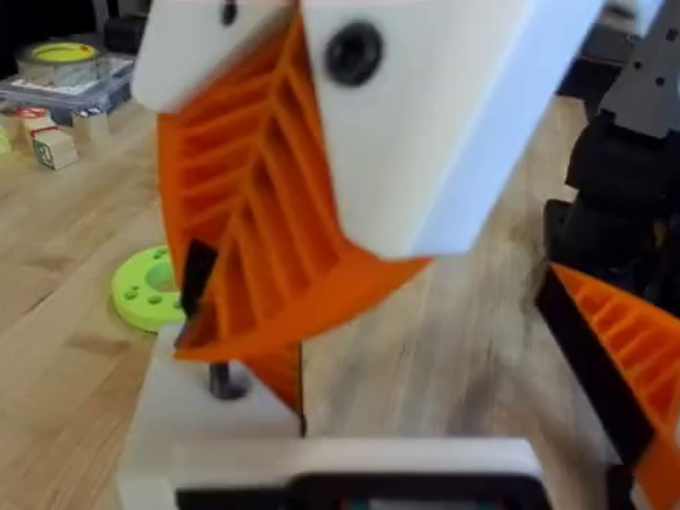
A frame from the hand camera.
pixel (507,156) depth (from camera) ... 3.9 inches
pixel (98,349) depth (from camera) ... 13.8 inches
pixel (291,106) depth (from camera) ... 4.5 inches
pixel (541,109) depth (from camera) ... 3.8 inches
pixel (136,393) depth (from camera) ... 12.8 inches
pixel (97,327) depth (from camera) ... 14.4 inches
